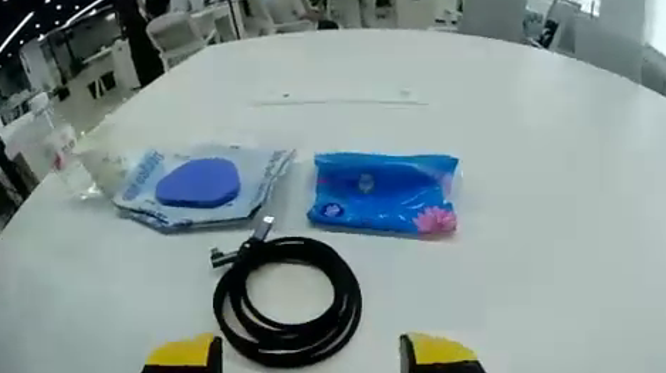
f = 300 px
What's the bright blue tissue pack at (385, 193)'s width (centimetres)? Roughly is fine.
7 centimetres
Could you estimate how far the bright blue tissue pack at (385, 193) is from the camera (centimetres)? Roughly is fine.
27 centimetres
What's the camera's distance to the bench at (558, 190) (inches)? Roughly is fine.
10 inches
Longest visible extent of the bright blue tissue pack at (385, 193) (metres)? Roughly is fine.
0.13 metres
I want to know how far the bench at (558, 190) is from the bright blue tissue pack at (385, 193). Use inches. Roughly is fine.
8 inches
